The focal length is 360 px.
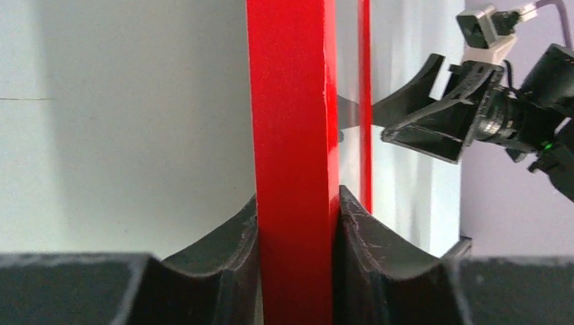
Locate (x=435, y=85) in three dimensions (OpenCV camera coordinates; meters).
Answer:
(0.189, -0.098, 0.436)

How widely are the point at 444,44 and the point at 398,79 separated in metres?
0.20

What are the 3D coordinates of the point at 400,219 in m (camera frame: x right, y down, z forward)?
(0.171, 0.085, 0.528)

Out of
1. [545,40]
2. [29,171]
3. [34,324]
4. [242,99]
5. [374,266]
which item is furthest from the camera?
[545,40]

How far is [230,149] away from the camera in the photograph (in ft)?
0.94

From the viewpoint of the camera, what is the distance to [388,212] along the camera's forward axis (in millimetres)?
499

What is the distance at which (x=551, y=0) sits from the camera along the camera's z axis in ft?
2.06

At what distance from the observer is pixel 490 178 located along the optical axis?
75.6 centimetres

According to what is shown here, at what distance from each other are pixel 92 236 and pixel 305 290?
6.73 inches

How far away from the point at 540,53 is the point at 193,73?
708mm

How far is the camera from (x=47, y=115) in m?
0.20

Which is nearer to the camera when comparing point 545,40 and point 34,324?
point 34,324

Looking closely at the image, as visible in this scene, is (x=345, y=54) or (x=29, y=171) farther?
(x=345, y=54)

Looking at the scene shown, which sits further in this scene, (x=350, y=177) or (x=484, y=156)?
(x=484, y=156)

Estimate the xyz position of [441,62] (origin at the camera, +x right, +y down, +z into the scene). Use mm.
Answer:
(183, -119, 404)

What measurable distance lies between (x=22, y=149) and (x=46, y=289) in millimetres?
196

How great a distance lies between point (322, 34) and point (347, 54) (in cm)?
31.1

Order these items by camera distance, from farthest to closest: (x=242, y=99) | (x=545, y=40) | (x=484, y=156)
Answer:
1. (x=484, y=156)
2. (x=545, y=40)
3. (x=242, y=99)

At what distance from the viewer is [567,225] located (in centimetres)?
67.2

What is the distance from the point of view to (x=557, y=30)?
24.85 inches

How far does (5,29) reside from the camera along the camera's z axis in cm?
18.2

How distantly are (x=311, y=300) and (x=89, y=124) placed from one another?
0.583 feet

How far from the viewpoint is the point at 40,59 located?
19.3cm
